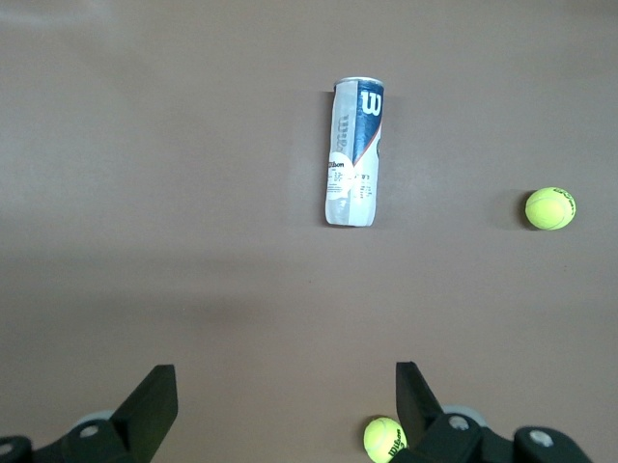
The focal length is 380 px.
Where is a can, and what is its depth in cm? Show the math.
Pixel: (359, 95)
Edges: (349, 225), (359, 77)
Size in the image = √((359 − 349)² + (225 − 77)²) = 148 px
Physical size ≈ 20.8 cm
Distance from the camera = focal length × physical size ÷ size in the image = 380 × 20.8 ÷ 148 = 53.4 cm
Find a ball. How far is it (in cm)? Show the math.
Pixel: (550, 206)
Edges: (550, 187), (550, 230)
Size in the image = 230 − 187 = 43 px
Physical size ≈ 6.5 cm
Distance from the camera = focal length × physical size ÷ size in the image = 380 × 6.5 ÷ 43 = 57.4 cm
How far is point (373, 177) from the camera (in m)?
0.543
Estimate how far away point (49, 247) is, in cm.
58.6
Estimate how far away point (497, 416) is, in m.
0.641
